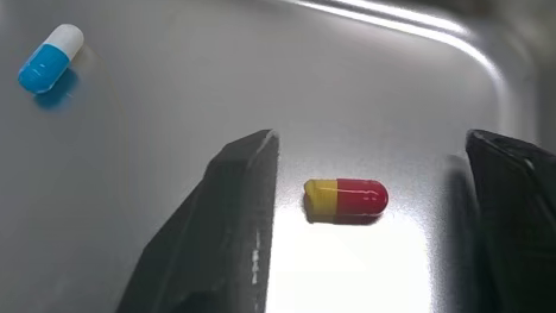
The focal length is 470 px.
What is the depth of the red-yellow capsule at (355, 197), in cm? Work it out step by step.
True span ~ 1.7 cm
Opposite edges: (307, 197), (387, 197)
Apparent span = 387 - 307 = 80 px
Distance = focal length * true span / apparent span = 470 * 1.7 / 80 = 10.0 cm
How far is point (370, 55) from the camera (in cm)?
12.5
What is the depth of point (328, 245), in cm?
9.6
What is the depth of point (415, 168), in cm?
10.7
